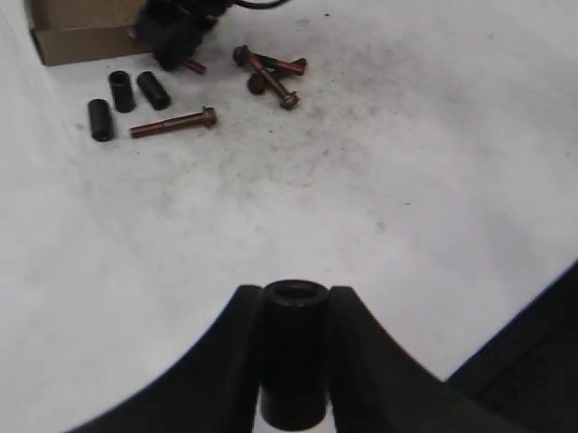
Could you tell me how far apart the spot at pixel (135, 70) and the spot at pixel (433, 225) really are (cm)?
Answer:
30.6 cm
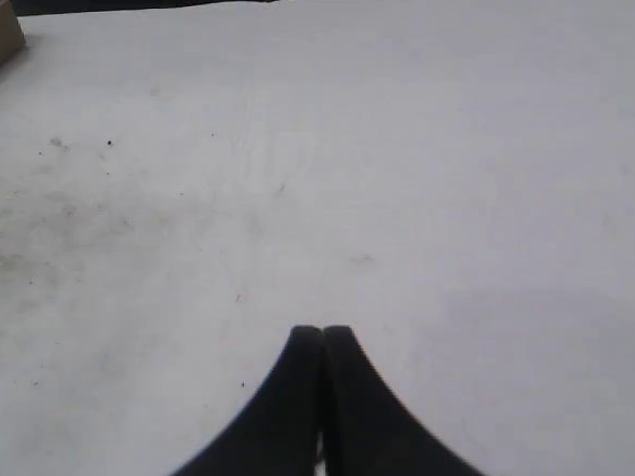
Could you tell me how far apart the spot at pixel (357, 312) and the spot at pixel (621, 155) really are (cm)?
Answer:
21.7 cm
